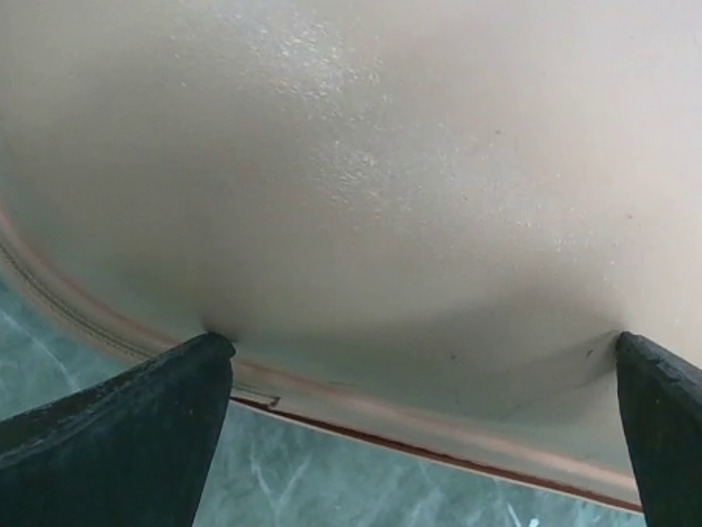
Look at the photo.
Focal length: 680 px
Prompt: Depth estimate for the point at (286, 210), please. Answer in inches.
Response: 5.5 in

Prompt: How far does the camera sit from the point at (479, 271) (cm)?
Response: 14.5 cm

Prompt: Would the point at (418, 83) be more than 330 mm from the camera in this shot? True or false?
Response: False

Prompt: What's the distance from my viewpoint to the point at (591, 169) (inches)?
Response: 6.1 in

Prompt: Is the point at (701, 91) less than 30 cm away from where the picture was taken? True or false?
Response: True

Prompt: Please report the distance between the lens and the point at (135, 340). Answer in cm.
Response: 15.4 cm

